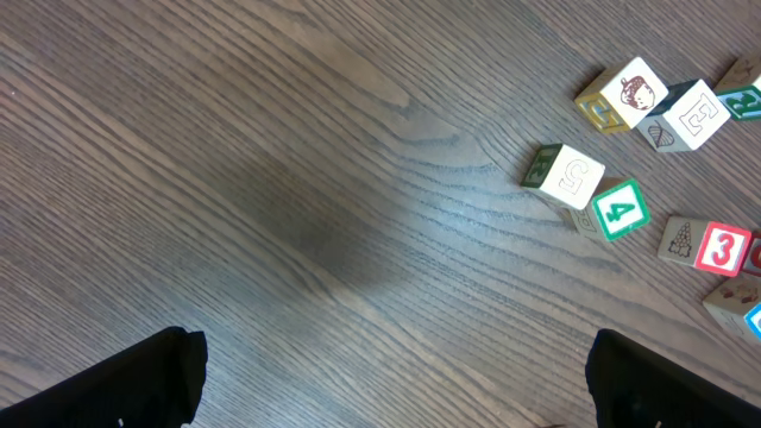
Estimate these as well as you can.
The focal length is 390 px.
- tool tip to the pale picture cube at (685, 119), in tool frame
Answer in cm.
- right by 18.0 centimetres, up by 2.4 centimetres, forward by 15.7 centimetres
